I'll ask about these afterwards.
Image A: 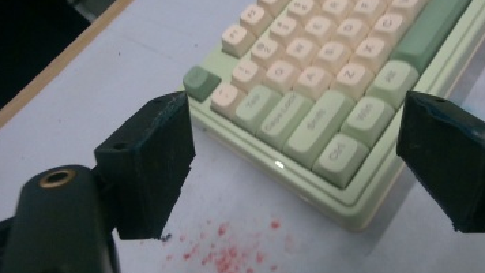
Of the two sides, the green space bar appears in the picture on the right.
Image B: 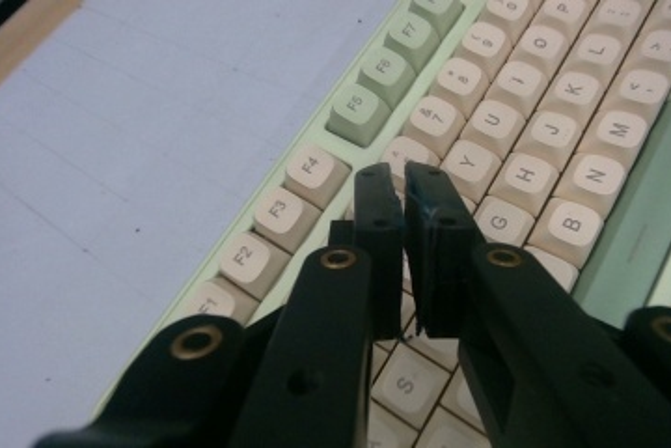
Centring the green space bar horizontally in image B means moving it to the left.
